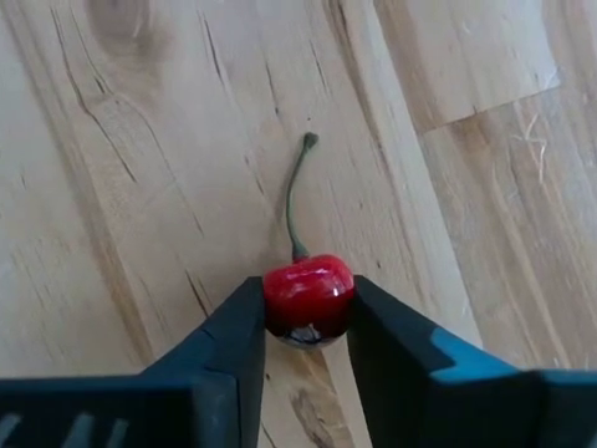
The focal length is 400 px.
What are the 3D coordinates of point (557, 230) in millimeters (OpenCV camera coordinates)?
(74, 2, 121)

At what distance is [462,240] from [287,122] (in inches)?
2.31

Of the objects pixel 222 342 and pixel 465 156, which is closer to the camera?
pixel 222 342

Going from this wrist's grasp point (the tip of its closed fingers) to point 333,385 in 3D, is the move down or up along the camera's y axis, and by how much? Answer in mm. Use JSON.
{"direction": "down", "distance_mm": 26}

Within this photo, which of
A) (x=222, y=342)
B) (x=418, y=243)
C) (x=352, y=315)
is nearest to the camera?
(x=222, y=342)

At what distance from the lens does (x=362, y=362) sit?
0.292 ft

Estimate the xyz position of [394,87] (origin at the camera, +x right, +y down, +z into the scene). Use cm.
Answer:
(2.6, -3.7, 11.3)

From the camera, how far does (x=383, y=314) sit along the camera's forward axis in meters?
0.08

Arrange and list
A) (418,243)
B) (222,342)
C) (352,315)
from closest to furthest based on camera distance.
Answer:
(222,342), (352,315), (418,243)

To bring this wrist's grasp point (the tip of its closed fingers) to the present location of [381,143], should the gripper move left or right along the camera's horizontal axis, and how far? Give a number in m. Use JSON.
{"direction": "right", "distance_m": 0.021}

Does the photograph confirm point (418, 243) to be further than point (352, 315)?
Yes

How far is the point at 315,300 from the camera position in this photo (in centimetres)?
9.3

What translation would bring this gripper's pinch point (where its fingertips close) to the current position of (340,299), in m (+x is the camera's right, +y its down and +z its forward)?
(0.008, -0.002, -0.015)

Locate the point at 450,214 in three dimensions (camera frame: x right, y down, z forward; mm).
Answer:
(42, -3, 116)

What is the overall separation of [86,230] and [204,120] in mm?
43

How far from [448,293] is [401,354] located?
2.10 inches

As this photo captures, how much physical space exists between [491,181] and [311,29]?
65 millimetres

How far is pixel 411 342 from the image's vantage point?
71mm

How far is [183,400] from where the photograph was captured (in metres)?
0.04

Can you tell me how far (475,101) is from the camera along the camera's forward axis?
0.383 feet

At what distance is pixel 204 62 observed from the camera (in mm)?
106

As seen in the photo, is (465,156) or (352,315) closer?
(352,315)

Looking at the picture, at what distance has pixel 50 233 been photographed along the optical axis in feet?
0.34

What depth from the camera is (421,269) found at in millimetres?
115

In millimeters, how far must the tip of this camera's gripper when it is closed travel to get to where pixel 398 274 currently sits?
27

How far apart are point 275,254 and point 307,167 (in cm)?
2.5

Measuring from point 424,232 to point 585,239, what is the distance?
48mm
